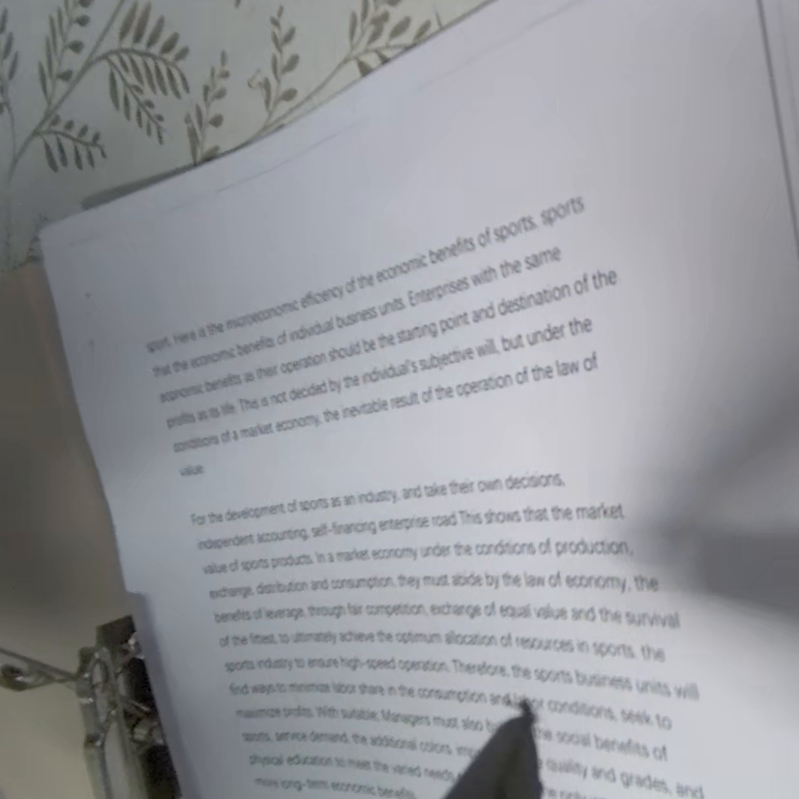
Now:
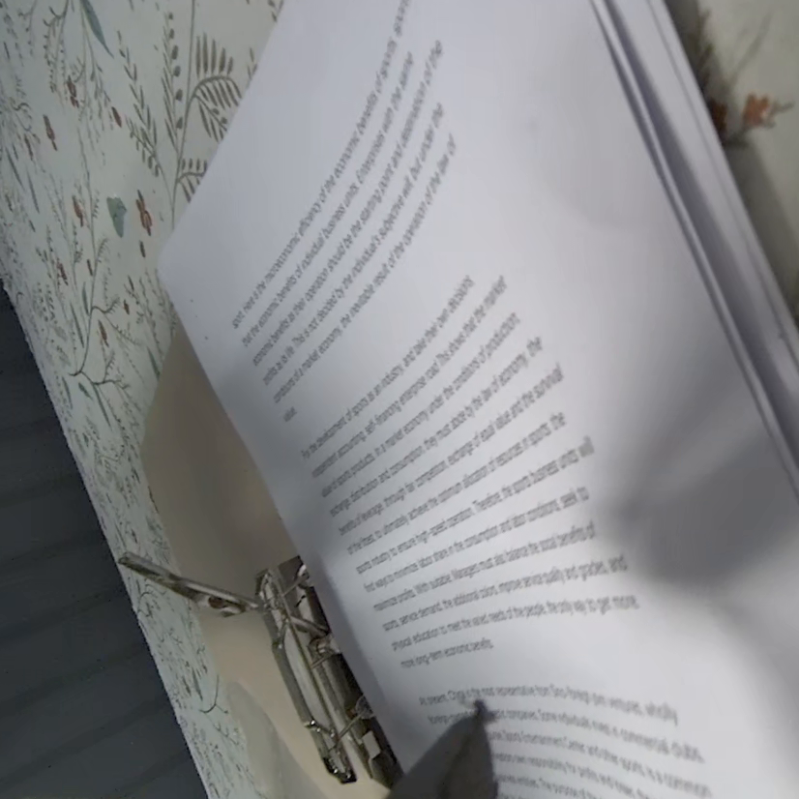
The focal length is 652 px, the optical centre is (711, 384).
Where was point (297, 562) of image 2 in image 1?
[127, 627]
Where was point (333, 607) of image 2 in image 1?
[165, 678]
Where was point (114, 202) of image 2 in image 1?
out of view
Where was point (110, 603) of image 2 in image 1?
out of view
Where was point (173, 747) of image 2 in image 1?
out of view
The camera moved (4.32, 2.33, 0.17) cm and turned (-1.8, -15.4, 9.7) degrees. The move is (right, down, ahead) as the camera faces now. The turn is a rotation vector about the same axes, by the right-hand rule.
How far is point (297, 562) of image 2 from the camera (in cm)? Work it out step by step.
Match in image 1: (127, 627)
Lens distortion: small, but non-square pixels can throw off triangulation
Estimated depth ≈ 24.2 cm
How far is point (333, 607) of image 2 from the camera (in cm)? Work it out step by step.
Match in image 1: (165, 678)
Lens distortion: small, but non-square pixels can throw off triangulation
Estimated depth ≈ 23.0 cm
